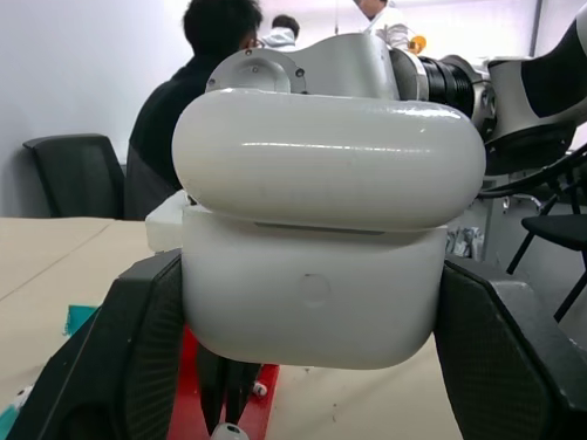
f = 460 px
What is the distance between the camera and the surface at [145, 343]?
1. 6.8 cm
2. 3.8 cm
1
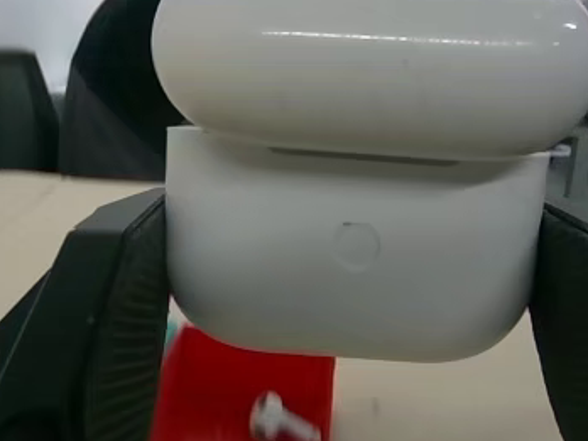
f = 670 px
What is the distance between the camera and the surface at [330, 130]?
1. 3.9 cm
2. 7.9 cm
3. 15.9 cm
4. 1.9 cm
2
